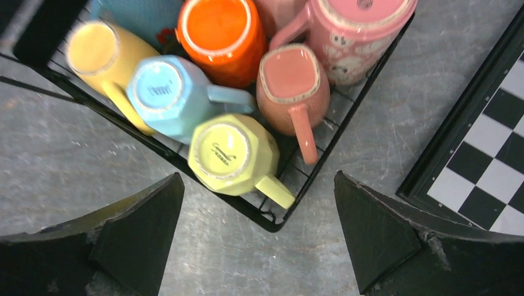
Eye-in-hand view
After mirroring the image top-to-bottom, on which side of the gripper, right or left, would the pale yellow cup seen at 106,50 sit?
Left
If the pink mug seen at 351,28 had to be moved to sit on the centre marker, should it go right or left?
Left
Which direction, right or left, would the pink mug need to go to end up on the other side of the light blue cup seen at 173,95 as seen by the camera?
Left
